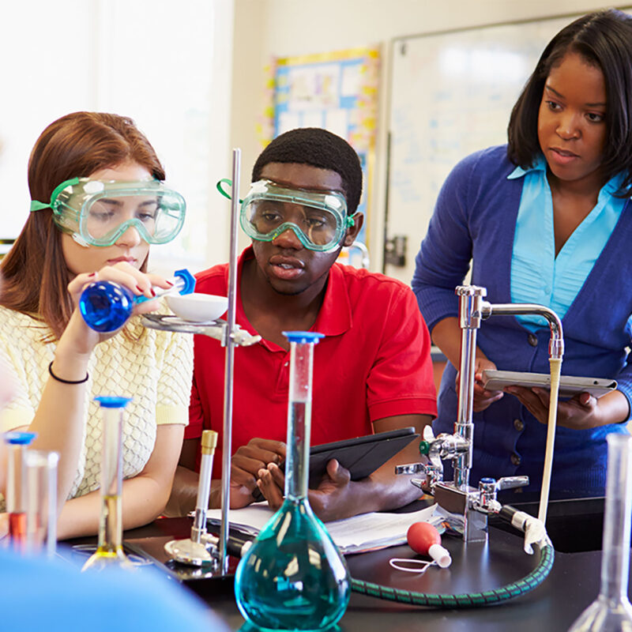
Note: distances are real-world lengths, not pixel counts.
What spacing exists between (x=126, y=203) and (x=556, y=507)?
978 millimetres

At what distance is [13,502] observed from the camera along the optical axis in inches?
26.5

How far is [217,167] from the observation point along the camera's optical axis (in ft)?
16.2

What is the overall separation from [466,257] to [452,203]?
143 mm

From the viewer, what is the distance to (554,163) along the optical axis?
1.83 metres

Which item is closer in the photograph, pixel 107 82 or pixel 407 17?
pixel 407 17

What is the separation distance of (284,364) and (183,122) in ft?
13.9

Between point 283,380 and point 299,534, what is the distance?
2.74 ft

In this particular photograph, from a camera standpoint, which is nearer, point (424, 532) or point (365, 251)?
point (424, 532)

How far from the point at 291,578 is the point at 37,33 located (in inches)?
223

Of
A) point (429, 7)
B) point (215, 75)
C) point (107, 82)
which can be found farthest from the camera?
point (107, 82)

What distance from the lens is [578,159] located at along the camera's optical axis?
1.80 metres

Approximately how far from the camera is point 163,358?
158cm

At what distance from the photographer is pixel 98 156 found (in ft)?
4.89

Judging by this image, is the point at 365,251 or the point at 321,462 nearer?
the point at 321,462

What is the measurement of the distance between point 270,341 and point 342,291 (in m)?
0.21

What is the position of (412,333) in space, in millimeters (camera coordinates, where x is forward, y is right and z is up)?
(1840, 211, -39)

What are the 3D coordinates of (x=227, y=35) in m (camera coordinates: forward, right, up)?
(4.79, -0.50, 1.59)

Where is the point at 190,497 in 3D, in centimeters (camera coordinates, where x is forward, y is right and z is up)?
(158, -23, -34)

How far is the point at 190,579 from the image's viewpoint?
1068mm

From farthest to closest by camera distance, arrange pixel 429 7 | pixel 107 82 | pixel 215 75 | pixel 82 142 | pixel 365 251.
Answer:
1. pixel 107 82
2. pixel 215 75
3. pixel 429 7
4. pixel 365 251
5. pixel 82 142

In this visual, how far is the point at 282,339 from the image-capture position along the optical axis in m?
1.79

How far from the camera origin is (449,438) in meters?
1.33
